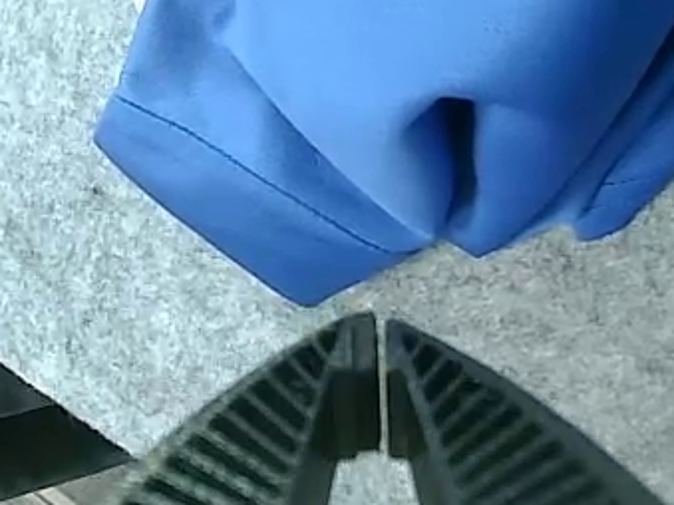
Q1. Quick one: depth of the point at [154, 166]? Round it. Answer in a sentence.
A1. From the lens, the point at [154, 166] is about 23 cm away.

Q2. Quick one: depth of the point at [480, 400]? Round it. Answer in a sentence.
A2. From the lens, the point at [480, 400] is about 11 cm away.

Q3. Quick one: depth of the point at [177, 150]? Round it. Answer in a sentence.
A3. From the lens, the point at [177, 150] is about 22 cm away.

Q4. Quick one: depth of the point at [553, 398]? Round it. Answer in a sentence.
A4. From the lens, the point at [553, 398] is about 24 cm away.

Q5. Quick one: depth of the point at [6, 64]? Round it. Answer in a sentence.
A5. From the lens, the point at [6, 64] is about 36 cm away.

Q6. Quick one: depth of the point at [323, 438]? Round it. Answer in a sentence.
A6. From the lens, the point at [323, 438] is about 11 cm away.

